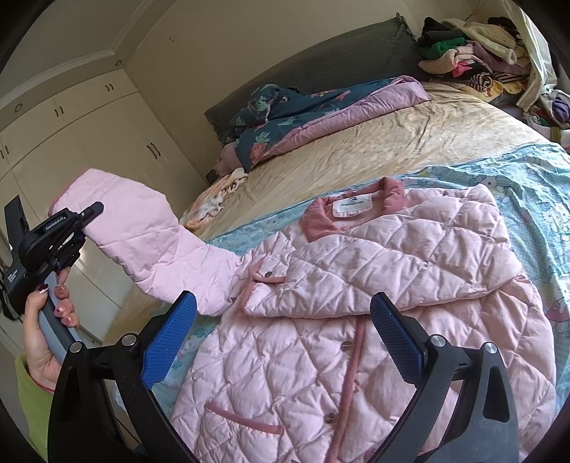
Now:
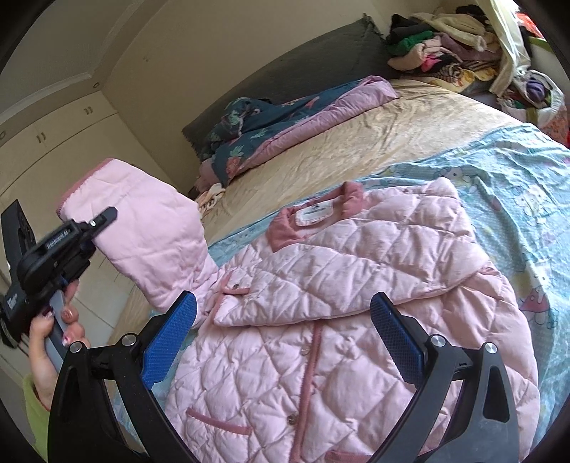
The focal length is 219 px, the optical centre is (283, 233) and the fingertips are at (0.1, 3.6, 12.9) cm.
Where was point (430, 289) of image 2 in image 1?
[473, 291]
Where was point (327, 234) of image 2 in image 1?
[371, 227]
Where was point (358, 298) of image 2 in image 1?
[407, 294]
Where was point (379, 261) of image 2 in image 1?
[426, 259]
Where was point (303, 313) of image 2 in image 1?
[348, 307]
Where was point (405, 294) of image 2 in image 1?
[451, 294]
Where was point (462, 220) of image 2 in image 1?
[501, 228]
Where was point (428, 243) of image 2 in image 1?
[472, 246]
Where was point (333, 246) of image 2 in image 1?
[378, 240]
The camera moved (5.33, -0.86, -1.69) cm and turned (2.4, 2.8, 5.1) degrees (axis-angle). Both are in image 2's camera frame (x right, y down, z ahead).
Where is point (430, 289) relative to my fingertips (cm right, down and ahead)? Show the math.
Match in image 1: (473, 291)
Lens distortion: too large to triangulate
Estimated depth ≈ 20.3 cm
Right of the camera ≈ 16.8 cm
Down from the camera ≈ 6.4 cm
Offset = (right, down, depth) - fingertips = (16.8, 6.4, 20.3) - (0.1, 3.6, 12.9) = (16.7, 2.8, 7.4) cm
Is that point where the fingertips would close? no
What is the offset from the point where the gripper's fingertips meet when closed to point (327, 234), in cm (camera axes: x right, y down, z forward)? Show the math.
Match in image 1: (371, 227)
Lens distortion: too large to triangulate
Estimated depth ≈ 36.2 cm
Right of the camera ≈ 7.4 cm
Down from the camera ≈ 0.0 cm
Offset = (right, down, depth) - fingertips = (7.4, 0.0, 36.2) - (0.1, 3.6, 12.9) = (7.3, -3.6, 23.3) cm
Is that point where the fingertips would close? no
